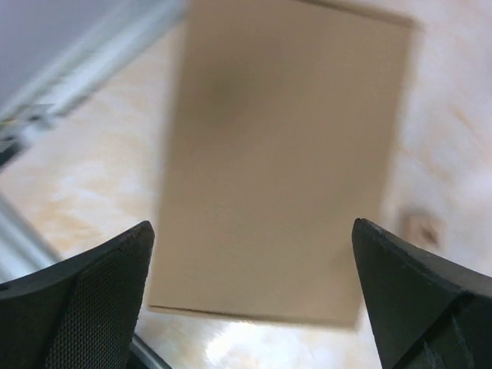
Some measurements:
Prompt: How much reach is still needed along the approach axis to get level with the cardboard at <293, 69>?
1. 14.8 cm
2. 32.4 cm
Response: 1

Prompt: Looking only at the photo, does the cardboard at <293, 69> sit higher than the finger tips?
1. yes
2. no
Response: 1

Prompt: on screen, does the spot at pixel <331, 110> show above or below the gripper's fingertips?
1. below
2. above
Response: 2

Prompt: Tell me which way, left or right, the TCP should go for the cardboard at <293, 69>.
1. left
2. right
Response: 2

